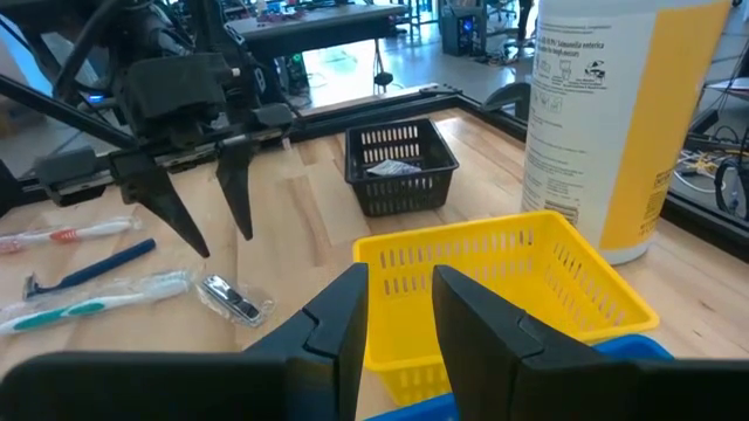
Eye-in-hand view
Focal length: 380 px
Ignoring horizontal offset, is the blue basket at (633, 345) down or up from the yellow tray at (523, 253) in the frame?

down

Which horizontal side of the robot's hand does the yellow tray at (523, 253) occupy in the photo?

right

what sideways direction should the blue basket at (633, 345) move in to be centred in the image horizontally?

left

Looking at the blue basket at (633, 345), would the yellow tray at (523, 253) have to come closer to the camera or go farther from it to end up there?

closer

